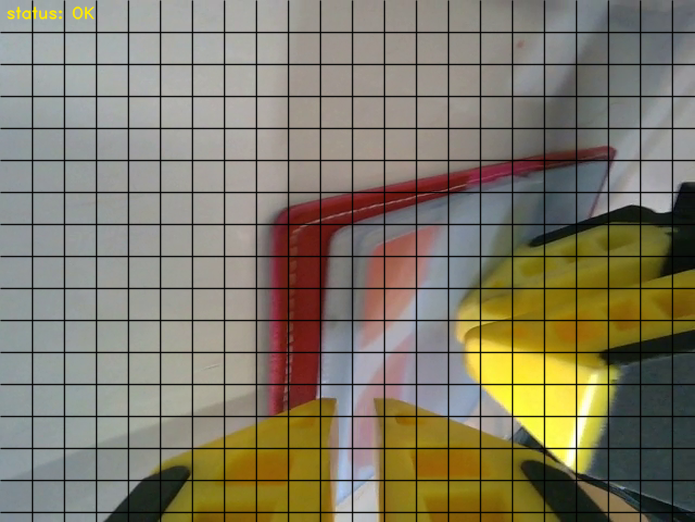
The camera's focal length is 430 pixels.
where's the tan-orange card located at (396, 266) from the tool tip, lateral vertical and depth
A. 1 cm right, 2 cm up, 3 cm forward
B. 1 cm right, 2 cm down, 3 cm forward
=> A
